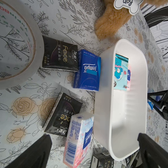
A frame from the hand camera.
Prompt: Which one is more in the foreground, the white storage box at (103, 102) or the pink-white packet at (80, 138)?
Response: pink-white packet

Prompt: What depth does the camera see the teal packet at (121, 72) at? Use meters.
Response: 0.200

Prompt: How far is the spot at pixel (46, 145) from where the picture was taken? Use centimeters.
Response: 9.6

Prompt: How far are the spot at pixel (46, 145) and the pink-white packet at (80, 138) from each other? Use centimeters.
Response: 7.1

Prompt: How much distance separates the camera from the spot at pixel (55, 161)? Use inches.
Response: 7.1

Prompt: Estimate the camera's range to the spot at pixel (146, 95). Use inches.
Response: 10.3

